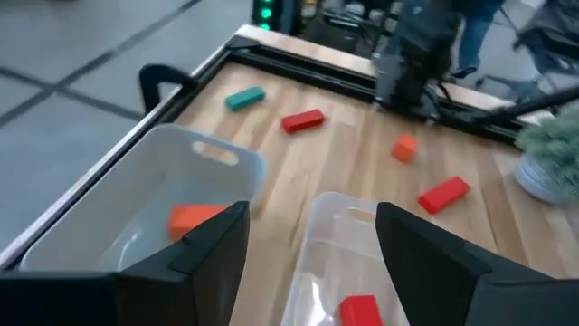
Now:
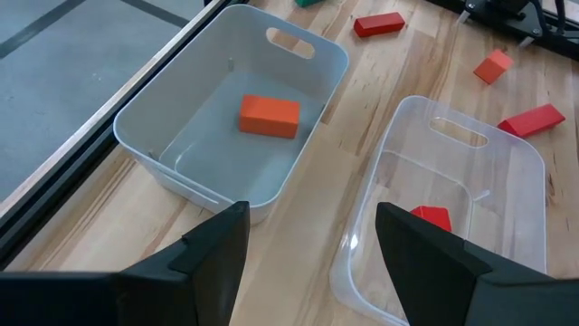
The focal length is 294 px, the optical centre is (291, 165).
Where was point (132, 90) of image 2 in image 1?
[59, 212]
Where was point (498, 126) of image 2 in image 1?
[417, 201]
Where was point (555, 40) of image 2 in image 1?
[451, 120]
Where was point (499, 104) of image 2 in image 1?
[416, 180]
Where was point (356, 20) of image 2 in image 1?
[282, 119]
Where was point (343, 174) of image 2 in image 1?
[276, 270]
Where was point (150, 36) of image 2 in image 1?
[104, 131]
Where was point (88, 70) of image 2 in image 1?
[34, 170]
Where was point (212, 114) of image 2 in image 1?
[143, 226]
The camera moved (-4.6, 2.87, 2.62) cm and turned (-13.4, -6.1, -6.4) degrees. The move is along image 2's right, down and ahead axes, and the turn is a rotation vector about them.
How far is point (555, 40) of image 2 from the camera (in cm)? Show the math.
Match in image 1: (451, 120)
Lens distortion: small
Corrected for the turn = (451, 120) rotated by (13.4, 6.1, 6.4) degrees = (515, 63)
Disparity in x = 515 - 555 = -40 px
Pixels from centre = 515 - 291 = 224 px
Depth = (focal length * move right - pixels from centre * move ahead) / disparity = (294 * (-4.6) - 224 * 2.62) / (-40) = (-1352.4 - 586.88) / (-40) = -1939.28 / (-40) = 48.5 cm
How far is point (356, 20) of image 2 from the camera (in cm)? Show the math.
Match in image 1: (282, 119)
Lens distortion: small
Corrected for the turn = (282, 119) rotated by (13.4, 6.1, 6.4) degrees = (323, 45)
Disparity in x = 323 - 356 = -33 px
Pixels from centre = 323 - 291 = 32 px
Depth = (focal length * move right - pixels from centre * move ahead) / disparity = (294 * (-4.6) - 32 * 2.62) / (-33) = (-1352.4 - 83.84) / (-33) = -1436.24 / (-33) = 43.5 cm
